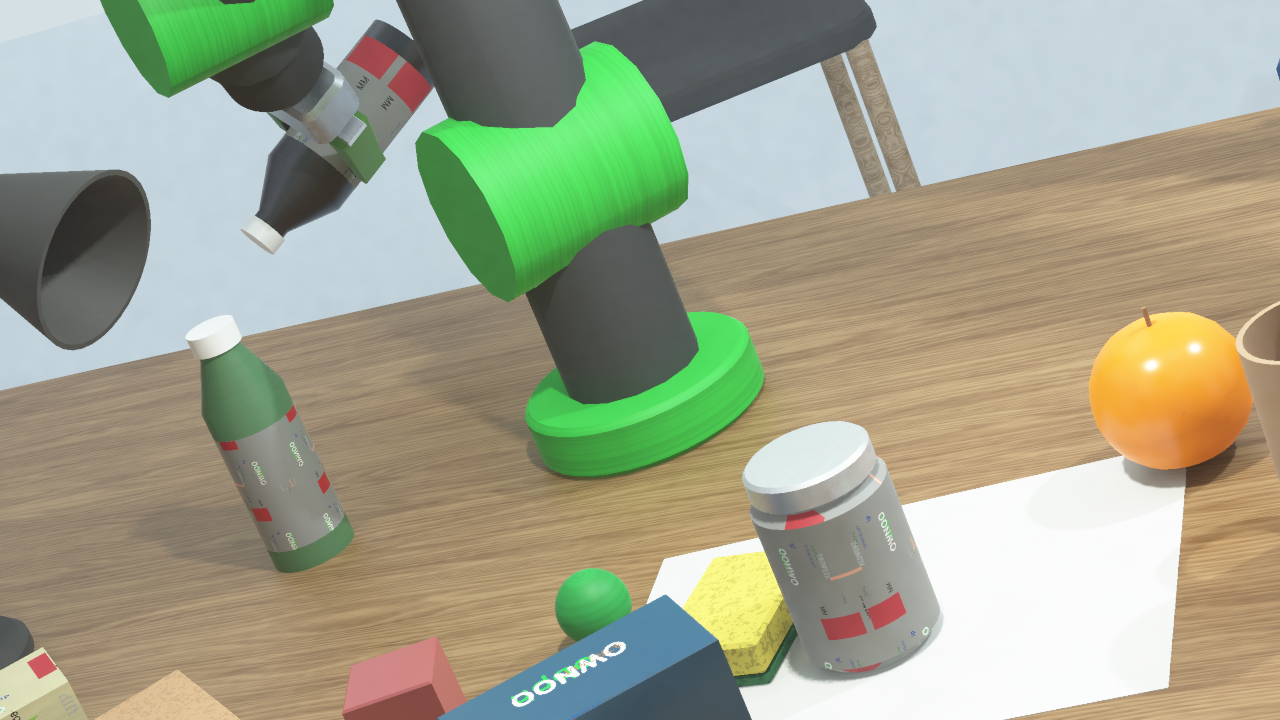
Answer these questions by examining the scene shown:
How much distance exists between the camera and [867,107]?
297.3 cm

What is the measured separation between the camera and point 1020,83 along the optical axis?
396.5cm

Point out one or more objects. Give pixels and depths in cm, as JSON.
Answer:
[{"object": "ball", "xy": [591, 602], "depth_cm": 140.4}, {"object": "bottle", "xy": [267, 451], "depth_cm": 162.6}]

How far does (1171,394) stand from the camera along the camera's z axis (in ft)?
4.342

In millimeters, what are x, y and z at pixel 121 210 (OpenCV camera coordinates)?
(-274, -79, 1457)

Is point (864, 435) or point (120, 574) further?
point (120, 574)

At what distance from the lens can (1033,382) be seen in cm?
151.7

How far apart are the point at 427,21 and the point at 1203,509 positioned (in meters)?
0.517

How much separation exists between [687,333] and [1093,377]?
1.105ft

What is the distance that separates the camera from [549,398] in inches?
65.36

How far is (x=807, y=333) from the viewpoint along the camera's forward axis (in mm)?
1696

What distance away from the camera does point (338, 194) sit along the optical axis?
6.496 ft

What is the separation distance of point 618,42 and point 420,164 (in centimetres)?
159.8

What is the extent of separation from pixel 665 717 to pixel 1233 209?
57.1 cm

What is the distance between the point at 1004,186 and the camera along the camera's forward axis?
5.882ft

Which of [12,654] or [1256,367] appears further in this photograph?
[12,654]

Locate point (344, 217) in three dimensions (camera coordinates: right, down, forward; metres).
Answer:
(-0.493, -0.238, 4.604)
